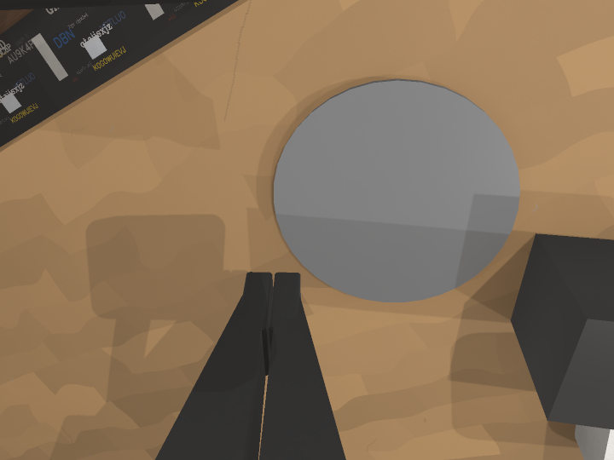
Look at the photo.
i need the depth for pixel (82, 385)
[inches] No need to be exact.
About 11 in.
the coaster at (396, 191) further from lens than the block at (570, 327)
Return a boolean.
True
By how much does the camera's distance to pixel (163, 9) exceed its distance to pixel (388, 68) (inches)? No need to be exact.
About 31 in.
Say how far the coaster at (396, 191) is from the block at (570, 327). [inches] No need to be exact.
About 3 in.
